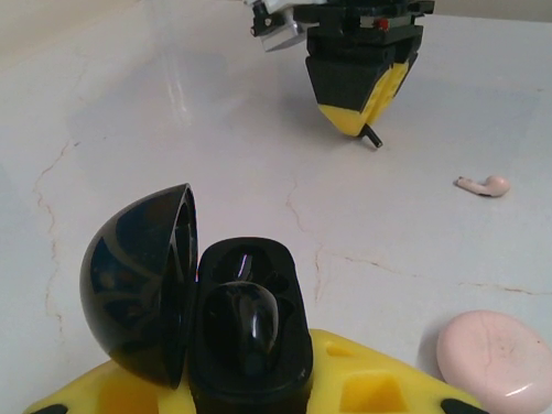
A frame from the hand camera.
Prompt: The camera is staying still. Which way should the lid move so it's centred from side to side in the photo?
Response: Right

Prompt: Direction check: does moving the glossy black rounded charging case at (228,316) to the lid mean going left or right in the image?
Response: Left

Prompt: Is a finger opening of 10 millimeters too small for the lid? Answer yes or no.
Response: Yes

